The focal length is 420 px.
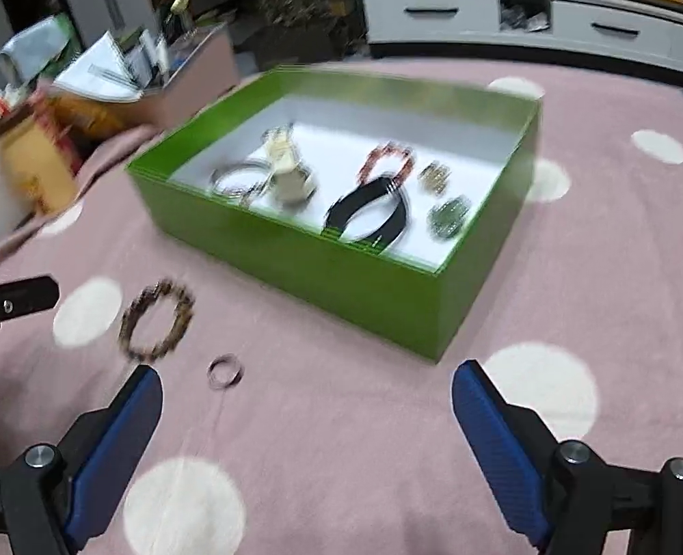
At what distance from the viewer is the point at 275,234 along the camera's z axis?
0.23 meters

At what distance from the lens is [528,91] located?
449 mm

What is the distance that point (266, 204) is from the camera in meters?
0.35

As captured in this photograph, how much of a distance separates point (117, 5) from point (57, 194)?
268.8 centimetres

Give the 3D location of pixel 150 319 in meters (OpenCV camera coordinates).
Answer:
(-0.139, 0.032, 0.284)

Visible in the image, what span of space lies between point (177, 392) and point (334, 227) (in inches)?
6.22

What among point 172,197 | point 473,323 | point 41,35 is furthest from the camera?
point 41,35

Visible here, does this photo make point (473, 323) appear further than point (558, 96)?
No

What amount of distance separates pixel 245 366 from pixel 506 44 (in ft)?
6.09

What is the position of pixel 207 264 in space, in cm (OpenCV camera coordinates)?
(-10.4, -1.0, 31.6)

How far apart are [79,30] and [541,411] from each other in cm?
350.5

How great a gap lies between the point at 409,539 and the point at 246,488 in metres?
0.09

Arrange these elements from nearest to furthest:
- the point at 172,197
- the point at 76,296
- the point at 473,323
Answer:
1. the point at 473,323
2. the point at 172,197
3. the point at 76,296

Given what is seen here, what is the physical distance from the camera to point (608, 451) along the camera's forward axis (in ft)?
0.57

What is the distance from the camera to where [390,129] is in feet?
1.26

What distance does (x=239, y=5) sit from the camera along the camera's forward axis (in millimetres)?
3107

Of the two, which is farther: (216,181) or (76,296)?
(216,181)

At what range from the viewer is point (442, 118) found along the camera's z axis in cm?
34.2

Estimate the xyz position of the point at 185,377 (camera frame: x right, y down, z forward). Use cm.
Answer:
(-9.7, 6.4, 24.6)

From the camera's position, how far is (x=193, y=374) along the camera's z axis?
24.7 cm

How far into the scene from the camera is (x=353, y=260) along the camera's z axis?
0.669ft

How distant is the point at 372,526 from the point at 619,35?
1996 millimetres
